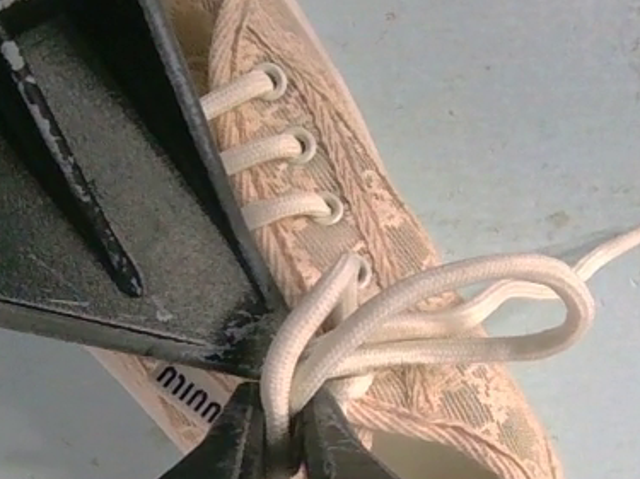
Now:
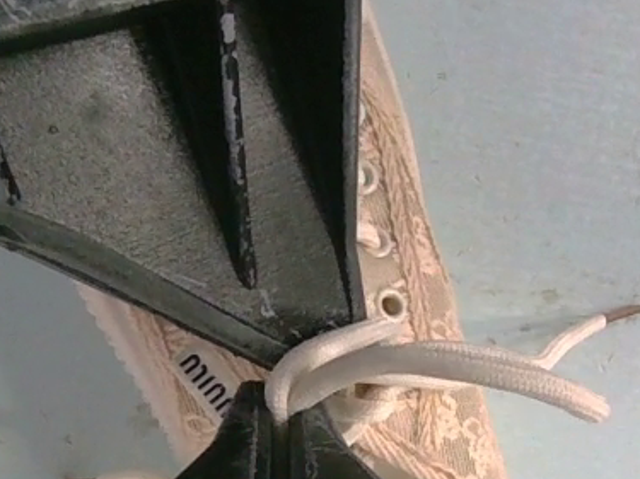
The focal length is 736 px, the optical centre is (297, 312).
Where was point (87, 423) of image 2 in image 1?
[111, 442]
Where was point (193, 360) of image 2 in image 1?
[169, 373]
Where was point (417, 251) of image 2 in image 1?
[374, 206]
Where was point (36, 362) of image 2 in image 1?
[49, 393]
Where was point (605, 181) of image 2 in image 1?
[595, 84]
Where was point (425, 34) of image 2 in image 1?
out of view
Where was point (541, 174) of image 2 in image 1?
[522, 93]
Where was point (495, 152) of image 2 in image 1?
[466, 82]
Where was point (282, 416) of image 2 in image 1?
on the gripper
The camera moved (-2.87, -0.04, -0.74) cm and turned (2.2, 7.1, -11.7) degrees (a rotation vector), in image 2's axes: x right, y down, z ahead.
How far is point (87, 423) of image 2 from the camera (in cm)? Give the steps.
In image 1: (111, 442)
Lens distortion: small
With the camera's turn undone = (111, 442) rotated by (-2.2, -7.1, 11.7) degrees = (-18, 425)
Parallax in x = -18 − 87 = -105 px
Pixels from centre = -18 − 297 = -315 px
Depth = (focal length × move right − pixels from centre × move ahead) ÷ parallax = (736 × (-2.87) − (-315) × (-0.74)) ÷ (-105) = (-2112.32 − 233.1) ÷ (-105) = -2345.42 ÷ (-105) = 22.3 cm
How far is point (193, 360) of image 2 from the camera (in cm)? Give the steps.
In image 1: (169, 373)
Lens distortion: small
With the camera's turn undone = (169, 373) rotated by (-2.2, -7.1, 11.7) degrees = (59, 366)
Parallax in x = 59 − 193 = -134 px
Pixels from centre = 59 − 297 = -238 px
Depth = (focal length × move right − pixels from centre × move ahead) ÷ parallax = (736 × (-2.87) − (-238) × (-0.74)) ÷ (-134) = (-2112.32 − 176.12) ÷ (-134) = -2288.44 ÷ (-134) = 17.1 cm
